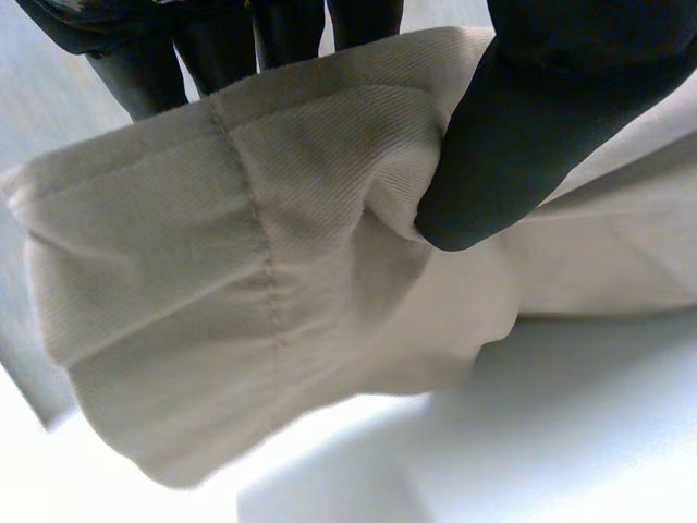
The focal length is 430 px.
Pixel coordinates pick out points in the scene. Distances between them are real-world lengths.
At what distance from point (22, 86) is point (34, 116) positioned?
0.122ft

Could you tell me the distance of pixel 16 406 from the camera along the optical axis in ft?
1.92

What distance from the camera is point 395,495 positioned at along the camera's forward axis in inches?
14.24

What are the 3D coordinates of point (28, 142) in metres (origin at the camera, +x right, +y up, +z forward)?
(-0.426, 0.163, 0.563)

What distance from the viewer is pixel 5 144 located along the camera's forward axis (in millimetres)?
557

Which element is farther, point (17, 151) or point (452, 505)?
point (17, 151)

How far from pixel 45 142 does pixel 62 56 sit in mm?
115

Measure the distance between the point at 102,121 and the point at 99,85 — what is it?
47mm

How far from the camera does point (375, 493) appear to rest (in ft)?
1.21

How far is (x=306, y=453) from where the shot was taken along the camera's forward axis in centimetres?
42.6

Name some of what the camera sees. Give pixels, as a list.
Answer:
- shorts (273, 271)

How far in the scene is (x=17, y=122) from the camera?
1.825 ft

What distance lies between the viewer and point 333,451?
16.46 inches

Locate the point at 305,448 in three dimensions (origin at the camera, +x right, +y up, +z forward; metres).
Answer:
(-0.045, -0.186, 0.432)

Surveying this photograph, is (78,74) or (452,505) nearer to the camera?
(452,505)

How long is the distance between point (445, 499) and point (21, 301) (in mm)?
610

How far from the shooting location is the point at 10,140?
55.7 cm
